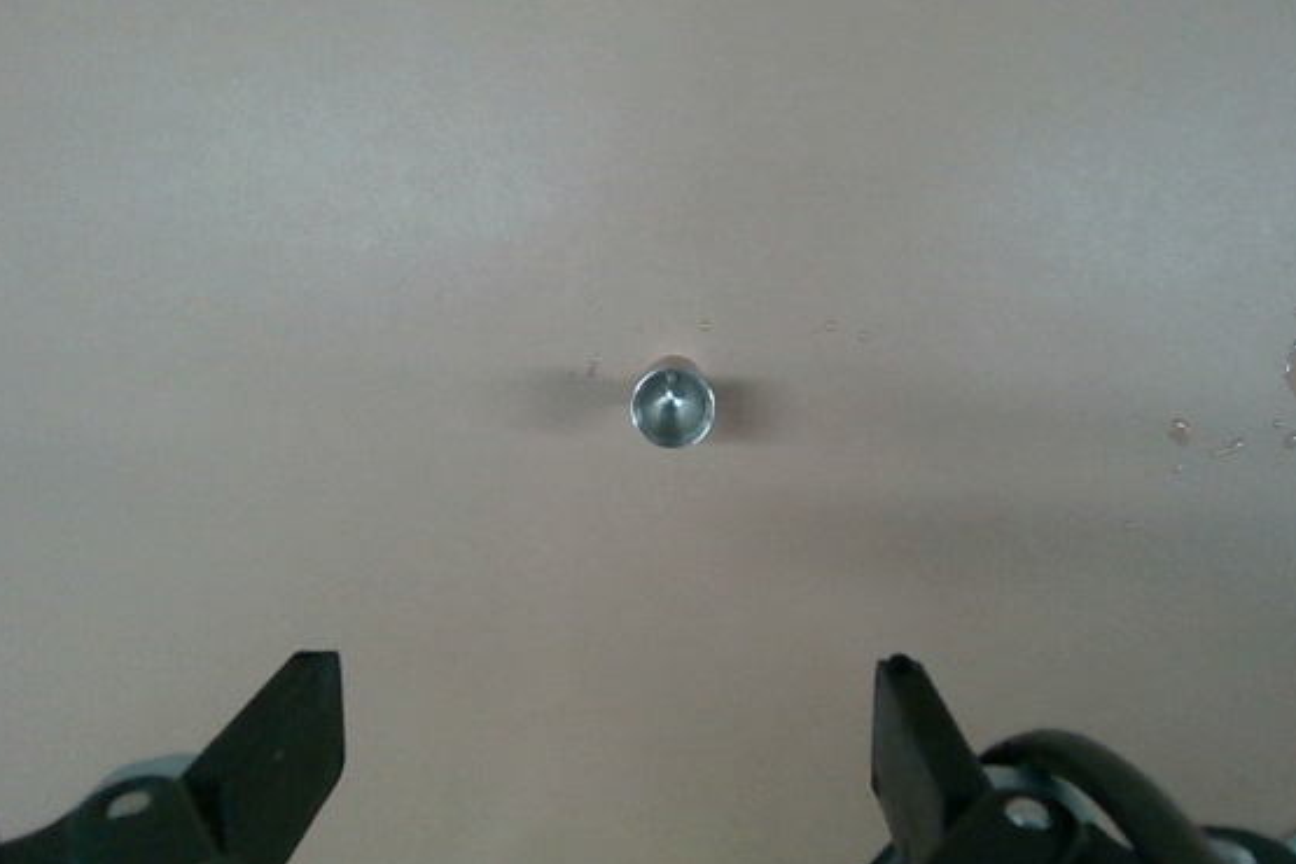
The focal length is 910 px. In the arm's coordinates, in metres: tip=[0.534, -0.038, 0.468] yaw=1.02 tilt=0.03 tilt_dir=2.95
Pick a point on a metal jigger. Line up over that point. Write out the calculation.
Metal jigger: pixel (673, 405)
Where the gripper would land: (656, 418)
Error right in the image ≈ 0.011 m
Error up in the image ≈ 0.008 m
Image right, in the arm's axes = (cos(yaw), sin(yaw)) = (cos(1.02), sin(1.02)) = (0.523, 0.852)
Image up, in the arm's axes = (-sin(yaw), cos(yaw)) = (-0.852, 0.523)
Move = error right × image right + error up × image up = 0.011 × (0.523, 0.852) + 0.008 × (-0.852, 0.523) = (-0.001, 0.014) m
Target = tip + move = (0.534, -0.038) + (-0.001, 0.014) = (0.533, -0.024) m
Length of the move = √((-0.001)² + 0.014²) = 0.014 m
Already lined up (within 0.02 m)? 0.014 < 0.02, so yes
